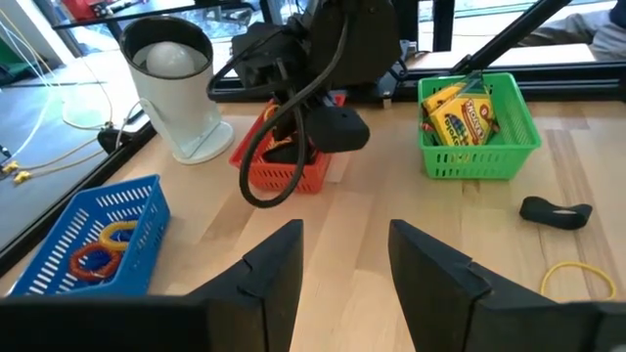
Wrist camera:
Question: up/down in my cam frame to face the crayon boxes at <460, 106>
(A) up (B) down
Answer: (A)

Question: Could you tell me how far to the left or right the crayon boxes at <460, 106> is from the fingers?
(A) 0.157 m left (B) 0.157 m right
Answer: (B)

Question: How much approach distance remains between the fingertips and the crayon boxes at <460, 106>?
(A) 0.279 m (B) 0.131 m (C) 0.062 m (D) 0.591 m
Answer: (A)

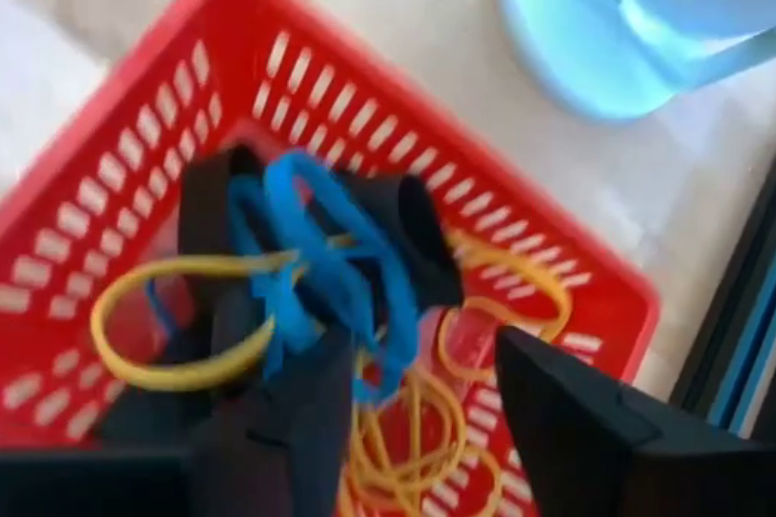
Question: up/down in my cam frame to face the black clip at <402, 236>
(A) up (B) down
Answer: (A)

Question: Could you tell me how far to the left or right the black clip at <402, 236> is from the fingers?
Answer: 0.006 m left

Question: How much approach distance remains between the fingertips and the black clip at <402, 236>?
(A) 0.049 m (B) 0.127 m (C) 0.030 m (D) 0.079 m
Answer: (C)

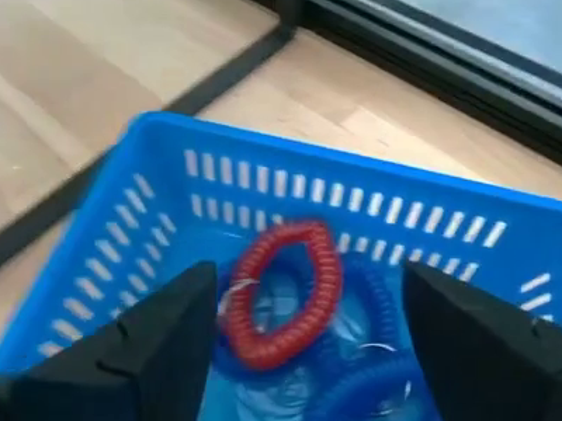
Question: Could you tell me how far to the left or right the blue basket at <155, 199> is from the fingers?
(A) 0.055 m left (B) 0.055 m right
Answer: (A)

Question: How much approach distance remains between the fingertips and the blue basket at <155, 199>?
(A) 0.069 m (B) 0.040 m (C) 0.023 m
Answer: (A)

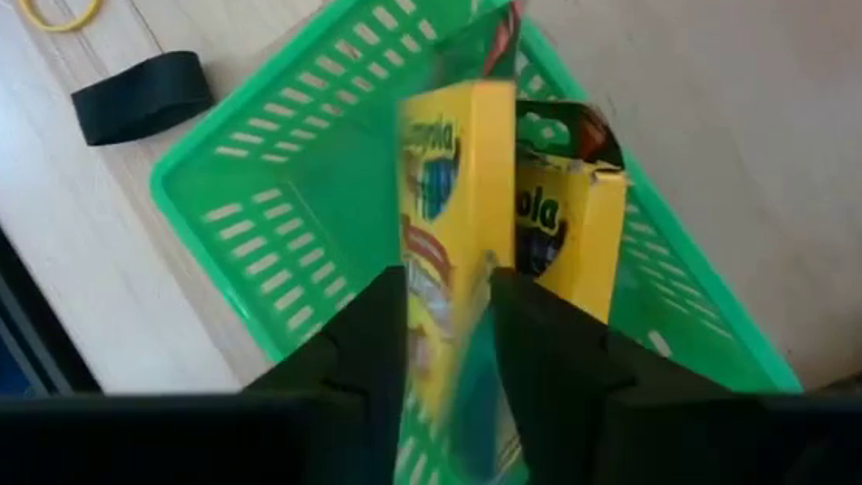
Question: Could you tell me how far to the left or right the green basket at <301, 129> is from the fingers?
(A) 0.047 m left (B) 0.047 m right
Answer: (A)

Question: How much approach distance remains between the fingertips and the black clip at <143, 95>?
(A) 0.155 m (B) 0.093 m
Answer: (B)

